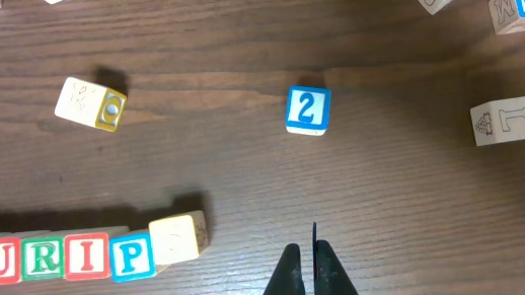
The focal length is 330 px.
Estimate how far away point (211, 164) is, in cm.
25.9
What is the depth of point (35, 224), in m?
0.26
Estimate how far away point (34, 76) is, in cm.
26.3
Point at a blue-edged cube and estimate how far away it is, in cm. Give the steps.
Location: (308, 100)
Opposite edges: (286, 108), (329, 113)
Apparent span = sqrt((329 - 286)**2 + (113 - 108)**2) = 43 px
Physical span ~ 3.0 cm
Distance = focal length * physical span / apparent span = 330 * 3.0 / 43 = 23.0 cm
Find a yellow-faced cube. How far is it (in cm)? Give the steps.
Location: (90, 105)
Opposite edges: (84, 123), (97, 85)
Apparent span = sqrt((97 - 84)**2 + (123 - 85)**2) = 40 px
Physical span ~ 2.9 cm
Distance = focal length * physical span / apparent span = 330 * 2.9 / 40 = 23.9 cm
